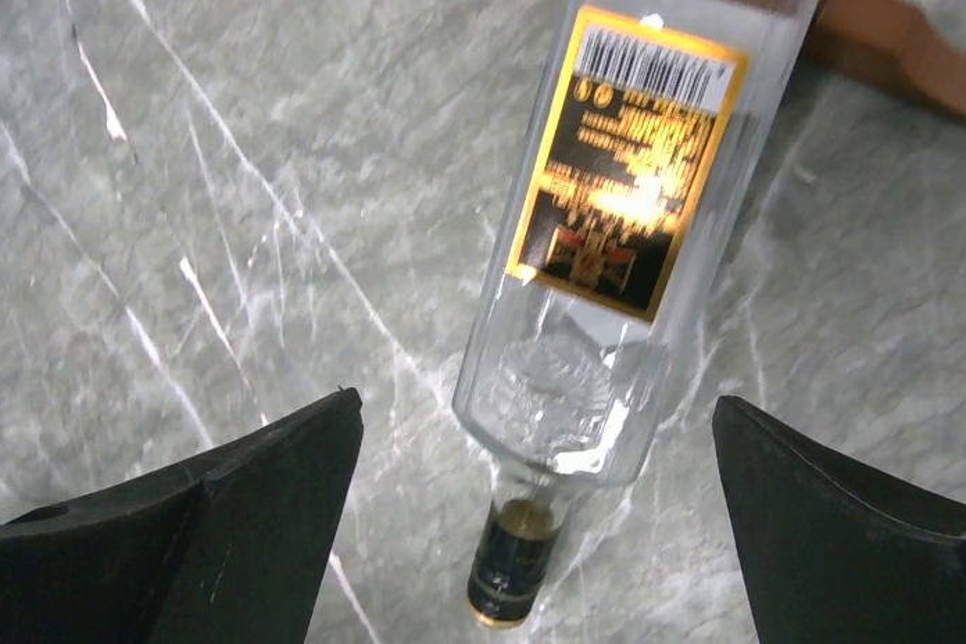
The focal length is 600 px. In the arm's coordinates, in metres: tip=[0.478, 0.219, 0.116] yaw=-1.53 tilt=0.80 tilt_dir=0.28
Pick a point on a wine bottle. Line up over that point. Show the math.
Wine bottle: pixel (666, 70)
Where the gripper would land: (564, 383)
Gap right in the picture ≈ 0.029 m
Gap up in the picture ≈ 0.085 m
Picture right, in the arm's axes = (cos(yaw), sin(yaw)) = (cos(-1.53), sin(-1.53)) = (0.041, -0.999)
Picture up, in the arm's axes = (-sin(yaw), cos(yaw)) = (0.999, 0.041)
Move = gap right × picture right + gap up × picture up = 0.029 × (0.041, -0.999) + 0.085 × (0.999, 0.041) = (0.086, -0.025) m
New position = tip + move = (0.478, 0.219) + (0.086, -0.025) = (0.564, 0.194) m
Length of the move = √(0.086² + (-0.025)²) = 0.090 m
Lined up before moving (within 0.02 m)? 0.090 ≥ 0.02, so no
